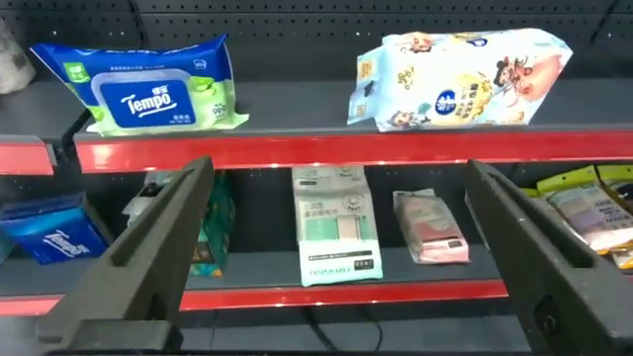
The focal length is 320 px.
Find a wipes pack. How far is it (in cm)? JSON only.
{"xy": [467, 78], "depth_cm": 36.1}
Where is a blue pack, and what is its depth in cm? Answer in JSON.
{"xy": [53, 226], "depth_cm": 71.2}
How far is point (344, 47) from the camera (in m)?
0.601
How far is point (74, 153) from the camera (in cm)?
42.5
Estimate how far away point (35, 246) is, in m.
0.757
